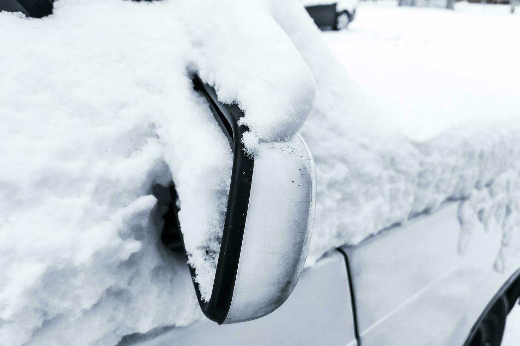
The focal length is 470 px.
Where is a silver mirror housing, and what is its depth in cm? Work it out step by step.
Pixel: (255, 223)
Edges: (242, 113), (248, 318)
Size in pixels = sqrt((248 - 242)^2 + (318 - 113)^2) = 205 px
Physical size: about 16.5 cm
Depth = focal length * physical size / size in pixels = 470 * 16.5 / 205 = 37.8 cm
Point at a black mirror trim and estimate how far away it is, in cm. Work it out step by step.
Pixel: (232, 210)
Edges: (213, 90), (218, 322)
Size in pixels = sqrt((218 - 213)^2 + (322 - 90)^2) = 232 px
Physical size: about 18.5 cm
Depth = focal length * physical size / size in pixels = 470 * 18.5 / 232 = 37.5 cm
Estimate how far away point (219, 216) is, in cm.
42.4
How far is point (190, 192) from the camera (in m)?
0.45
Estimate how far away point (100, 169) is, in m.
0.48
